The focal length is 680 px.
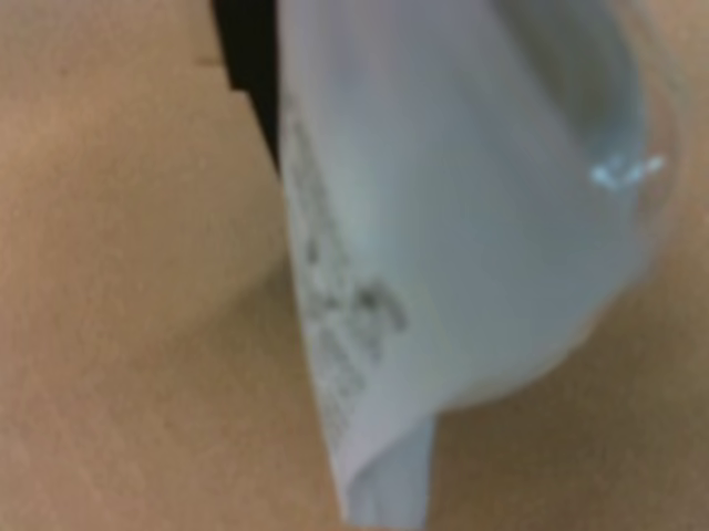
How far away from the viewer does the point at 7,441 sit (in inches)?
4.35

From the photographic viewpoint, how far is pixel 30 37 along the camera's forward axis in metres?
0.147

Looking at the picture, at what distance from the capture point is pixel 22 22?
0.148 metres

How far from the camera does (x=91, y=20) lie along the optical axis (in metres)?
0.150

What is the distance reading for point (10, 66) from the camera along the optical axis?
14.3cm
